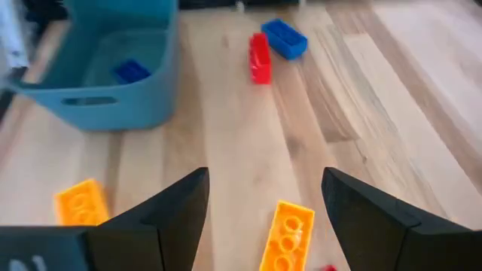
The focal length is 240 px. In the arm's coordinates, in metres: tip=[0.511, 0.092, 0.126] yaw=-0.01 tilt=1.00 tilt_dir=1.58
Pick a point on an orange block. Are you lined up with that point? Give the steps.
Orange block: pixel (286, 233)
Spot straight below the gripper: (260, 244)
Gap right in the picture ≈ 0.021 m
Gap up in the picture ≈ 0.003 m
Picture right, in the arm's axes = (cos(yaw), sin(yaw)) = (cos(-0.01), sin(-0.01)) = (1.000, -0.010)
Picture up, in the arm's axes = (-sin(yaw), cos(yaw)) = (0.010, 1.000)
Move = gap right × picture right + gap up × picture up = 0.021 × (1.000, -0.010) + 0.003 × (0.010, 1.000) = (0.021, 0.003) m
New position = tip + move = (0.511, 0.092) + (0.021, 0.003) = (0.532, 0.095) m
Distance to move = √(0.021² + 0.003²) = 0.021 m
Lined up (within 0.02 m)? 0.021 ≥ 0.02, so no
